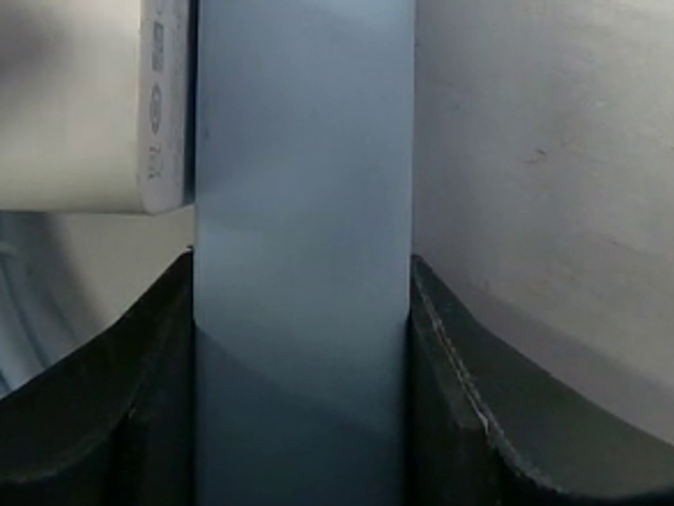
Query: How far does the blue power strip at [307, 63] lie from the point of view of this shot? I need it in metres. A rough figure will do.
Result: Around 0.11 m.
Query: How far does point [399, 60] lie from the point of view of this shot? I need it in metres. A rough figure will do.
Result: Around 0.11 m.
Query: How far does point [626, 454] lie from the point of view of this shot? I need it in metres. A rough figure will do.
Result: Around 0.07 m.
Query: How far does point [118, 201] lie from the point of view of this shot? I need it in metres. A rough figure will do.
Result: Around 0.09 m.
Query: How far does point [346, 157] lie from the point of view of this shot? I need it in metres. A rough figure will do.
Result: Around 0.11 m.
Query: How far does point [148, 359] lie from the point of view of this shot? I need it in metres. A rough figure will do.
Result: Around 0.10 m.
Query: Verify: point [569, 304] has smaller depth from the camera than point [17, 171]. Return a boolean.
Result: False
